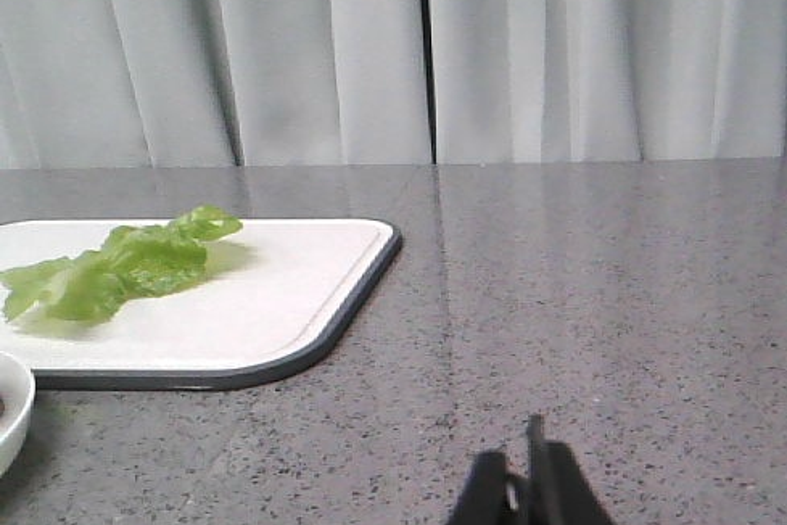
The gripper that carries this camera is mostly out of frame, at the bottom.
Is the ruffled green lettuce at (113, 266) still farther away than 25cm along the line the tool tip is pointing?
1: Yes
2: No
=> 1
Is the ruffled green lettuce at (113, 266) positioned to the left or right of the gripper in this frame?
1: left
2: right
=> 1
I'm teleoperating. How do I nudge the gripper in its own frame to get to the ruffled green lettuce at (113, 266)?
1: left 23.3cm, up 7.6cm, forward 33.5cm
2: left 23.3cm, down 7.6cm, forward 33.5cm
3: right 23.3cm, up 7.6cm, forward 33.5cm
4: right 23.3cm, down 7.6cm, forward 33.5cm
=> 2
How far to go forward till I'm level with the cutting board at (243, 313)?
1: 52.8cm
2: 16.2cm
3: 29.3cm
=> 3
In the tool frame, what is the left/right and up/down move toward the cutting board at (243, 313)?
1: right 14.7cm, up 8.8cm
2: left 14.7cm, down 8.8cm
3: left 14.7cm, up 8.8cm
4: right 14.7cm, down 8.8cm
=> 2
